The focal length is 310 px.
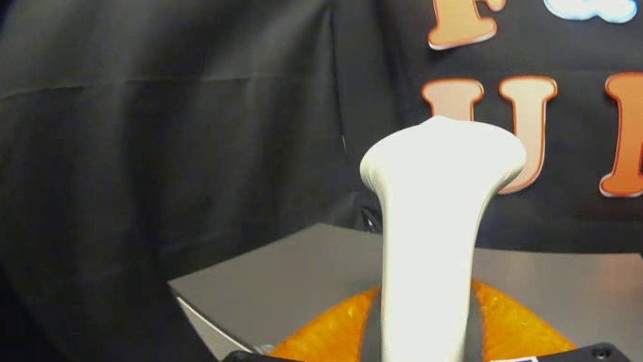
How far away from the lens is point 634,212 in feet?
1.470

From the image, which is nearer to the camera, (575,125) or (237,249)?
(575,125)

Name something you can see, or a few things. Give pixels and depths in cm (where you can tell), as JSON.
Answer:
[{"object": "garment steamer", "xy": [428, 260]}, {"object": "grey worktop", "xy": [564, 287], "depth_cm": 21.7}]

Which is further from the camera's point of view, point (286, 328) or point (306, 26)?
point (306, 26)

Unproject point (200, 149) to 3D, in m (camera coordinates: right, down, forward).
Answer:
(-0.288, -0.075, 0.688)

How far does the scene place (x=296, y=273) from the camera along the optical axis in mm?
349

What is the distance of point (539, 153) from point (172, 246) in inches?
35.42

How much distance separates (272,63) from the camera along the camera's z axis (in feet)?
2.653

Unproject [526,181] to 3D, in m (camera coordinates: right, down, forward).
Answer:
(0.498, 0.010, 0.642)

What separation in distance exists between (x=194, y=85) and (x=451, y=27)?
2.237 ft

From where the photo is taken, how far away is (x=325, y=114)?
93.1cm

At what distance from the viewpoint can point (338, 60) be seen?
3.103ft

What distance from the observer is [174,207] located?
642 mm

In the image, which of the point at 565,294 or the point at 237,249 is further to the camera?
the point at 237,249

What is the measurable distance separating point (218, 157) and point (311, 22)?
57.6cm

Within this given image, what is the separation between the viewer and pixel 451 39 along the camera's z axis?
692 millimetres

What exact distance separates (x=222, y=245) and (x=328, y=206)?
35.2cm

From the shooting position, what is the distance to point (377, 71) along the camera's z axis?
2.868 feet
